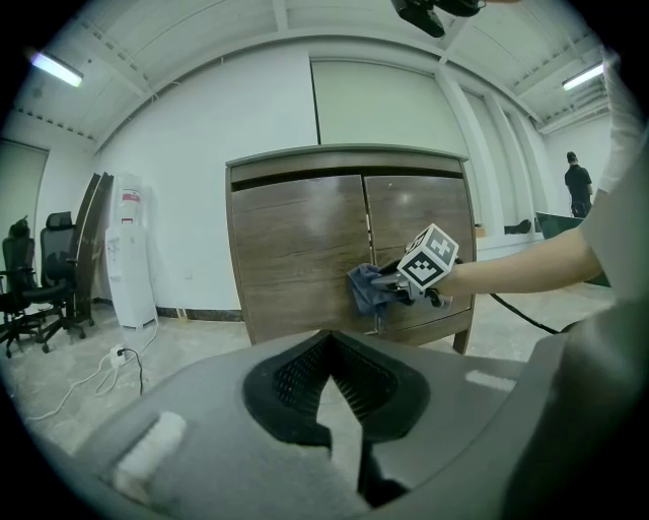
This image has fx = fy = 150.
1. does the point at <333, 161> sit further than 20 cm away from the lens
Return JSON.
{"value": true}
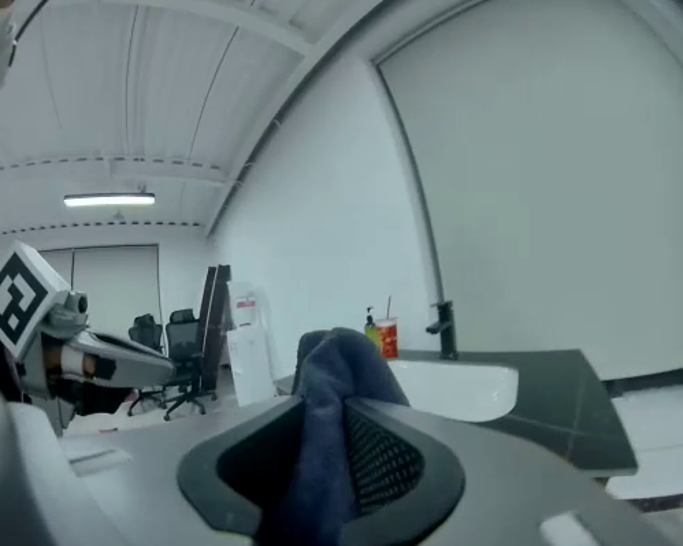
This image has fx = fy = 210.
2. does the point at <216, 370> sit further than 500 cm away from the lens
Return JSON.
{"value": false}
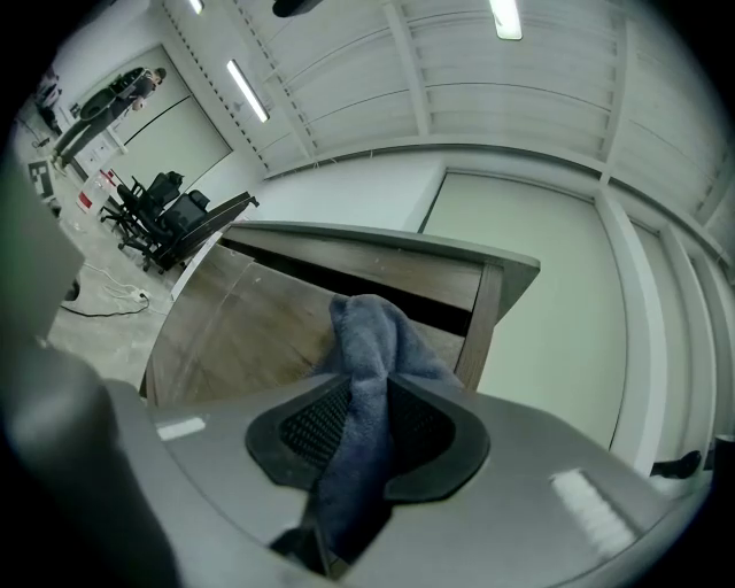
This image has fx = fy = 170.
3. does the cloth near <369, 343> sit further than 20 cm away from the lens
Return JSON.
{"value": false}
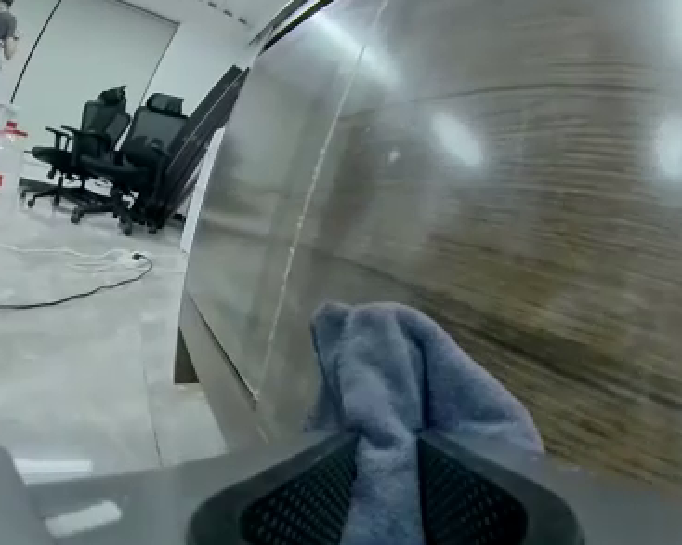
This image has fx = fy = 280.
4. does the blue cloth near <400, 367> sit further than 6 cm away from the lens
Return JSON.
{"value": true}
